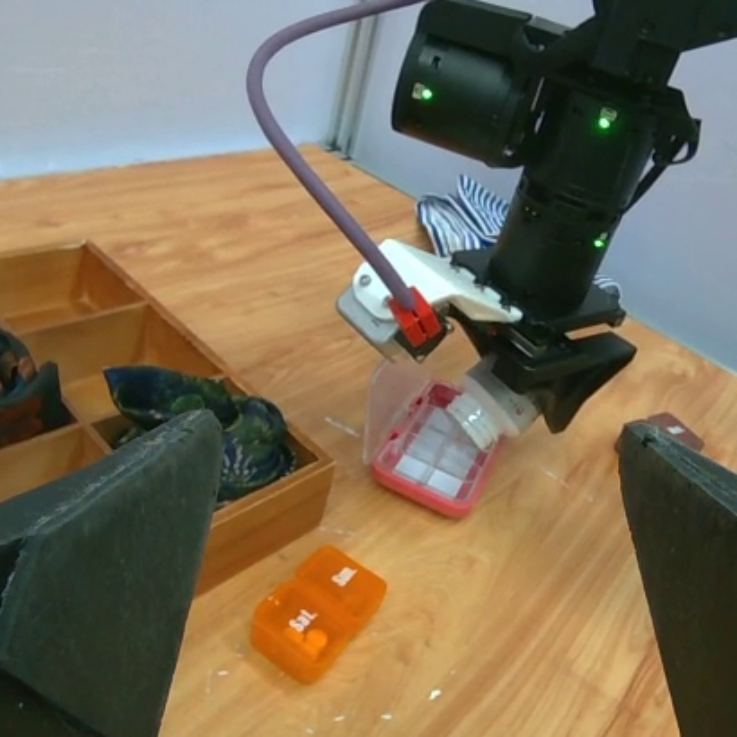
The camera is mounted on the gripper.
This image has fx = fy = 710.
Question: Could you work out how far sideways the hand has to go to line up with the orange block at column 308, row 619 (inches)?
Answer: Left by 1.9 in

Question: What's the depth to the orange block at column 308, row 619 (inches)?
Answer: 12.3 in

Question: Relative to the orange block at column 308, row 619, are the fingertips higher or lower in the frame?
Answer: Higher

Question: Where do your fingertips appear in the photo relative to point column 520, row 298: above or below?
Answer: Below

